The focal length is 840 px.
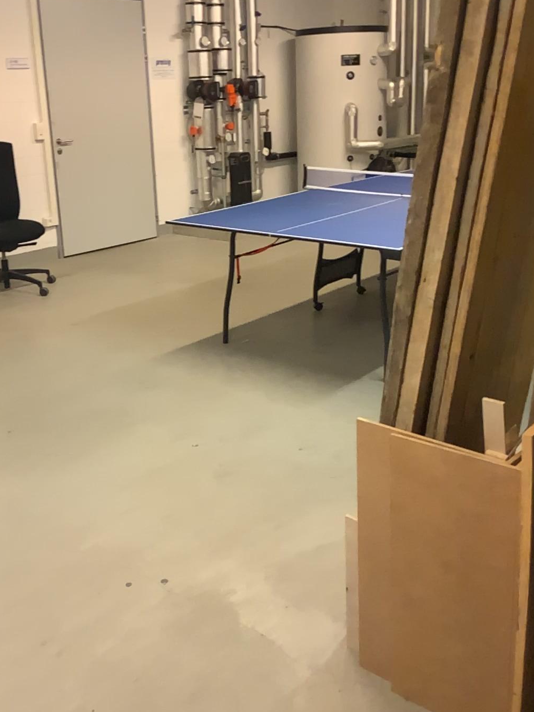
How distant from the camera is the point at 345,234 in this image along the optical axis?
427 centimetres

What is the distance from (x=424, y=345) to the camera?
203 cm

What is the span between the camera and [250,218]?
467 cm

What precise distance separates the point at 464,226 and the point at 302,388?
7.79 feet

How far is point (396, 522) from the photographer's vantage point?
2099mm

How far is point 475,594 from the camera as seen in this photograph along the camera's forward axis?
196 cm

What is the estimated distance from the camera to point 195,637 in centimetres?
240

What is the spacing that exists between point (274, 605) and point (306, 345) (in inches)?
96.4

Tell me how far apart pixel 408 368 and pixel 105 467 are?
1.74m

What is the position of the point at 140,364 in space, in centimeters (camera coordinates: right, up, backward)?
(-69, -5, -457)

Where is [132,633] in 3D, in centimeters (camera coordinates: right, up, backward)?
(-38, -78, -243)

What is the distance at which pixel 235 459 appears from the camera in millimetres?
3465

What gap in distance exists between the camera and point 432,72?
1.79 meters

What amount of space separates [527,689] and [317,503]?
123cm

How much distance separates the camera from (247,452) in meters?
3.53

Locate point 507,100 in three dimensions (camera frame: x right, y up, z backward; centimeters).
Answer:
(52, 55, -178)
